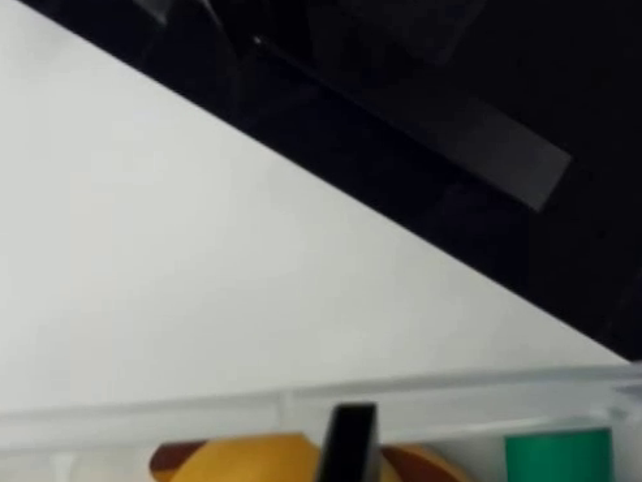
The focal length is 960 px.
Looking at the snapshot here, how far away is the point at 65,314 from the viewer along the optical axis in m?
0.270

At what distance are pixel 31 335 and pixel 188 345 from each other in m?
0.041

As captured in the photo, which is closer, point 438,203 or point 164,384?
point 164,384

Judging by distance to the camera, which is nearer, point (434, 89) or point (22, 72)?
point (22, 72)

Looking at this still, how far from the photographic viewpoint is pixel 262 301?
0.890ft

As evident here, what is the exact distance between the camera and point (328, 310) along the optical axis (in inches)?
10.70

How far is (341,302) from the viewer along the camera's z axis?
0.892 feet

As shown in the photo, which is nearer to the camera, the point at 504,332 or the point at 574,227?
the point at 504,332

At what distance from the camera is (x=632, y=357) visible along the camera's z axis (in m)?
0.943

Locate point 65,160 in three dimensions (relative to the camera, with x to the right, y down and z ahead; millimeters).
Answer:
(-67, -21, 270)

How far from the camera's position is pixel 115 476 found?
0.882 feet

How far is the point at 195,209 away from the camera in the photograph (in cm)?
27.1

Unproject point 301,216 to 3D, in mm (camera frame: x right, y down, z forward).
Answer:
(-5, -6, 272)

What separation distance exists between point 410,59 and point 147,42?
25.1cm

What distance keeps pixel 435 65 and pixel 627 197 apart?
232 mm

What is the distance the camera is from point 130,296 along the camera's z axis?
27.1 cm

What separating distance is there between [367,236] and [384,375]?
0.040 meters

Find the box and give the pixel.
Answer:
(472, 394)
